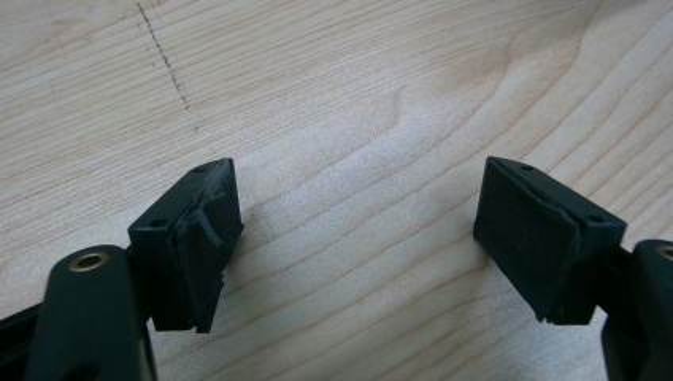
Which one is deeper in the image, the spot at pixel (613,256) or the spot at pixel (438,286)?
It would be the spot at pixel (438,286).
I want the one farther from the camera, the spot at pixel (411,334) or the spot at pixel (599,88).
The farther one is the spot at pixel (599,88).
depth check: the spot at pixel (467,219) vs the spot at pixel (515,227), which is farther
Farther: the spot at pixel (467,219)
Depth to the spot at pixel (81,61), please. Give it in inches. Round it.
6 inches.
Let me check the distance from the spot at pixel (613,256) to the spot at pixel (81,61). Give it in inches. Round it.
Looks like 7 inches.
